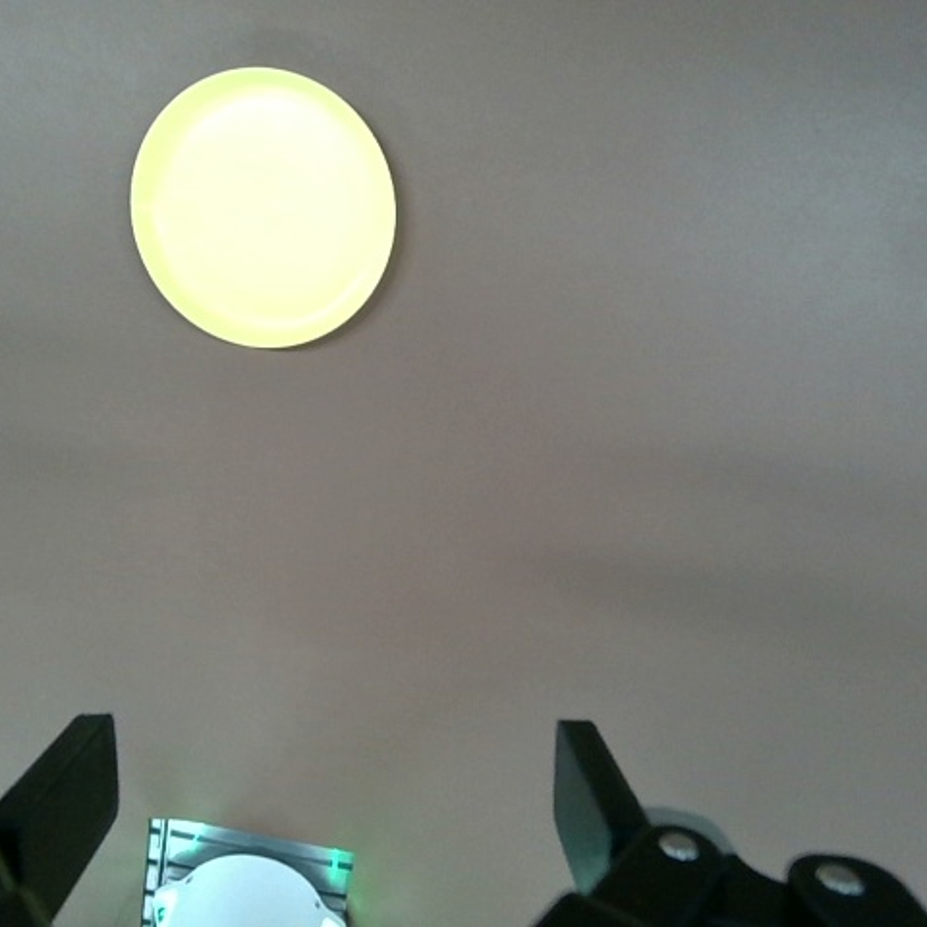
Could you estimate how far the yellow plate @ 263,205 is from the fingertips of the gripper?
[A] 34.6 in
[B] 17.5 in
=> [B] 17.5 in
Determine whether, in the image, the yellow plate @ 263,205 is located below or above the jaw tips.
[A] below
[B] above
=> [B] above
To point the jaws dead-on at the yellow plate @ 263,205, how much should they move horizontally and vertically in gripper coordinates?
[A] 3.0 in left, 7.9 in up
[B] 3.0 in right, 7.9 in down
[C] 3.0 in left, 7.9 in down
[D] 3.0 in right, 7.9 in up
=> [A] 3.0 in left, 7.9 in up
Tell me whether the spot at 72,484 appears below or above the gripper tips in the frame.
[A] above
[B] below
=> [A] above
